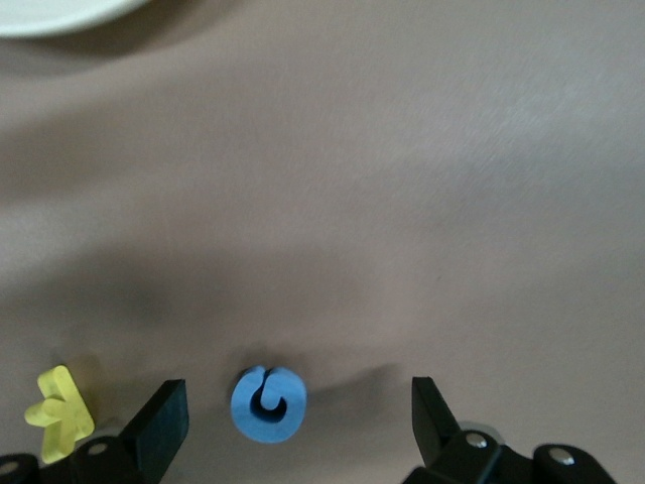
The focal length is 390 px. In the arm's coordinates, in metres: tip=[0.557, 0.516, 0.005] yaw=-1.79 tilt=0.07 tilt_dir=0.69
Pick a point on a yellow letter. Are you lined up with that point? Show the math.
Yellow letter: pixel (62, 412)
Going straight down, the gripper lands at: (299, 385)
Offset right in the picture ≈ -0.098 m
Offset up in the picture ≈ -0.009 m
Picture right, in the arm's axes = (cos(yaw), sin(yaw)) = (cos(-1.79), sin(-1.79)) = (-0.217, -0.976)
Picture up, in the arm's axes = (-sin(yaw), cos(yaw)) = (0.976, -0.217)
Move = offset right * picture right + offset up * picture up = -0.098 * (-0.217, -0.976) + (-0.009) * (0.976, -0.217) = (0.012, 0.098) m
Goal = tip + move = (0.557, 0.516) + (0.012, 0.098) = (0.569, 0.614) m
Length of the move = sqrt(0.012^2 + 0.098^2) = 0.099 m
Lined up (within 0.02 m)? 0.099 >= 0.02, so no
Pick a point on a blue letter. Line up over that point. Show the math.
Blue letter: pixel (268, 404)
Going straight down, the gripper lands at: (299, 385)
Offset right in the picture ≈ -0.013 m
Offset up in the picture ≈ -0.007 m
Picture right, in the arm's axes = (cos(yaw), sin(yaw)) = (cos(-1.79), sin(-1.79)) = (-0.217, -0.976)
Picture up, in the arm's axes = (-sin(yaw), cos(yaw)) = (0.976, -0.217)
Move = offset right * picture right + offset up * picture up = -0.013 * (-0.217, -0.976) + (-0.007) * (0.976, -0.217) = (-0.004, 0.014) m
Goal = tip + move = (0.557, 0.516) + (-0.004, 0.014) = (0.553, 0.530) m
Length of the move = sqrt((-0.004)^2 + 0.014^2) = 0.015 m
Lined up before moving (within 0.02 m)? 0.015 < 0.02, so yes
